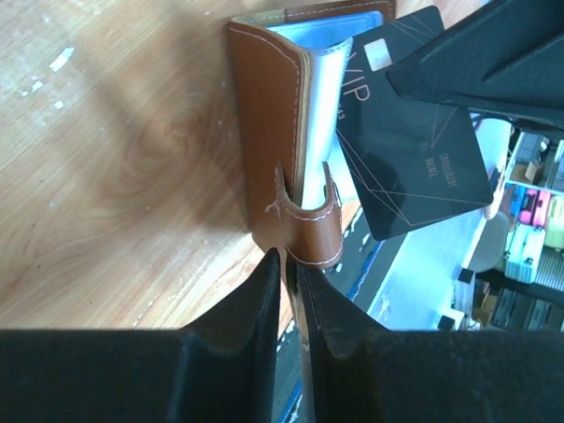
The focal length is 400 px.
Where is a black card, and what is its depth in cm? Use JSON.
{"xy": [407, 140], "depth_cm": 16.9}
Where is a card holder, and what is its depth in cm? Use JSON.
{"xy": [289, 44], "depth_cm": 12.2}
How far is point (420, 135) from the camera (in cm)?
16.8
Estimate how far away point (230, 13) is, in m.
0.163
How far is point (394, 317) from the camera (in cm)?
48.0
